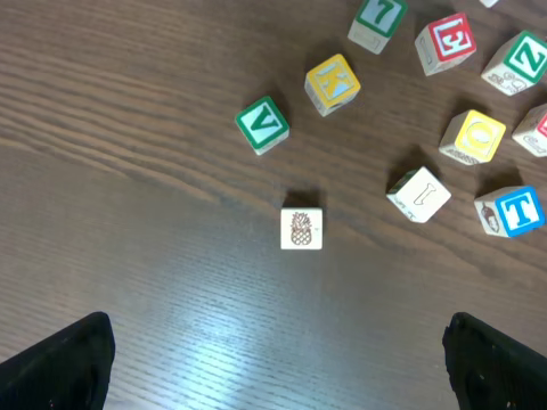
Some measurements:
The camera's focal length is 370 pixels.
in gripper frame, up/down to the yellow-topped cube seen at (333, 87)? Give it in cm. Use a full sentence. Seen from the wrist camera, the yellow-topped cube seen at (333, 87) sits off the gripper axis vertically, at 3 centimetres up.
What does the arm have to do, in the gripper's frame, to bring its fingertips to the yellow block seen at (482, 130)? Give it in cm. Use a full sentence. The fingertips will meet the yellow block seen at (482, 130) after a gripper-frame move of 15 centimetres right, 0 centimetres up and 19 centimetres forward.
Tell me the along-axis distance from the gripper's tips to the pineapple block seen at (302, 220). Give it in cm. Use a full sentence. The approach-axis offset between the TCP and the pineapple block seen at (302, 220) is 17 centimetres.
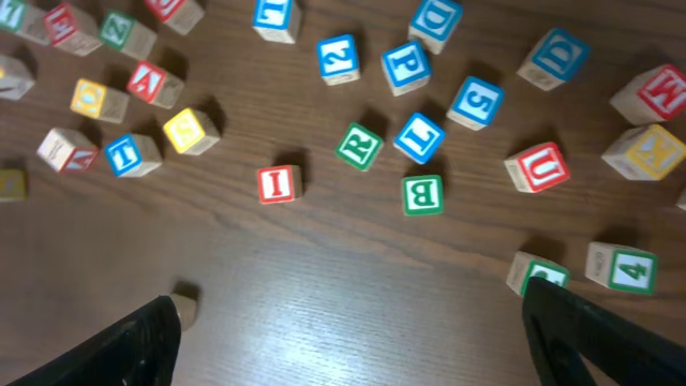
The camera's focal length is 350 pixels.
What does the arm have to do, in the gripper's frame, to bring its fingertips to the yellow cube seen at (99, 101)? Give it in cm. Use a full sentence. The fingertips will meet the yellow cube seen at (99, 101) after a gripper-frame move of 22 centimetres left, 2 centimetres up and 25 centimetres forward.
Tell me the along-axis distance from the gripper's tips to the yellow-topped cube seen at (191, 132). Give it in cm. Use a full sentence. The approach-axis offset between the TCP and the yellow-topped cube seen at (191, 132) is 22 centimetres.
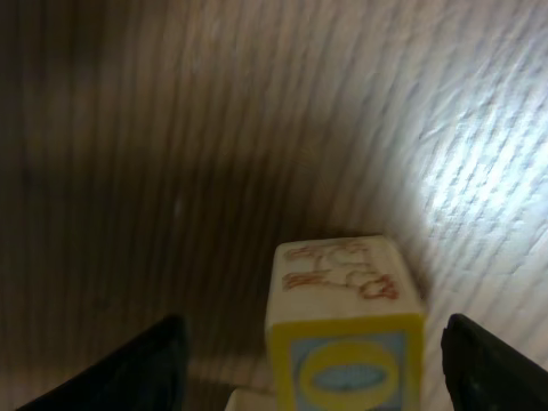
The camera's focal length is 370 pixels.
What does the arm have to do, in the gripper's frame, to bring its fingertips to the yellow cube seen at (346, 308)? Give it in cm. Use a full sentence. The fingertips will meet the yellow cube seen at (346, 308) after a gripper-frame move of 1 centimetre right, 2 centimetres up and 1 centimetre back.
